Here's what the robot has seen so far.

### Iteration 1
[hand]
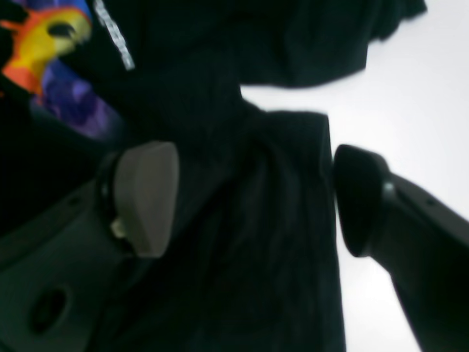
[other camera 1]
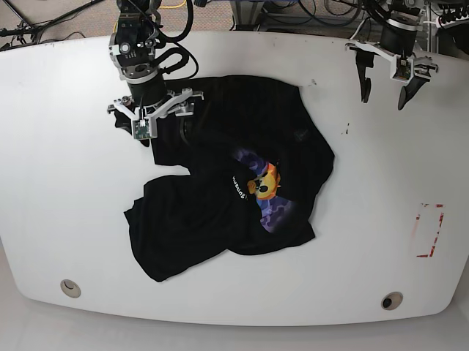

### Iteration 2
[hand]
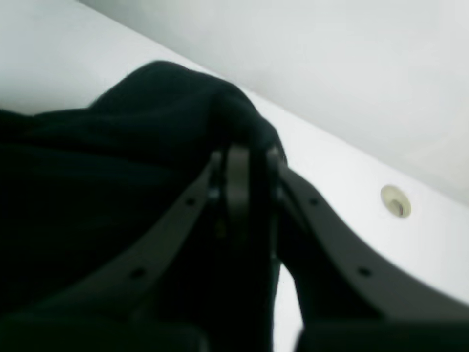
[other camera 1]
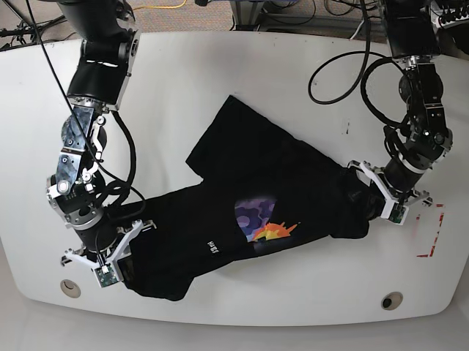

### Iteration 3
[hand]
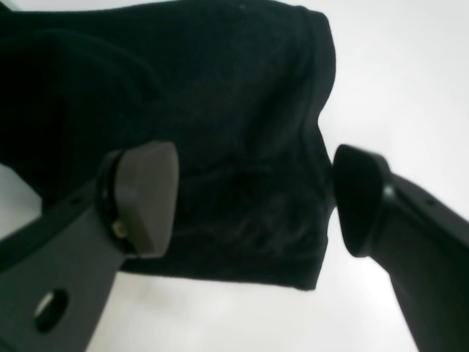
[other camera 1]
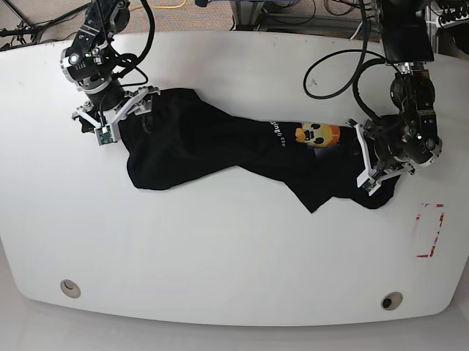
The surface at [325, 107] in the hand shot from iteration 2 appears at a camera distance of 55.8 cm.
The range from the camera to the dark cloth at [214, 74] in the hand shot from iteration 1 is 22.3 cm.
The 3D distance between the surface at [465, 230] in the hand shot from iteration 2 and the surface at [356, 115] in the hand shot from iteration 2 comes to 34.5 cm.
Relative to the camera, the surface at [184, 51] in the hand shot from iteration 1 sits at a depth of 23.1 cm.
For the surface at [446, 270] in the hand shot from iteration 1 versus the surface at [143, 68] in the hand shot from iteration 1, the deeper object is the surface at [143, 68] in the hand shot from iteration 1.
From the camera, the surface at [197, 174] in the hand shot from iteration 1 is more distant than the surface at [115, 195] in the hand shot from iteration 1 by 13.1 cm.
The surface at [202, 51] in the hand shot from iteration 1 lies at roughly 22.9 cm from the camera.
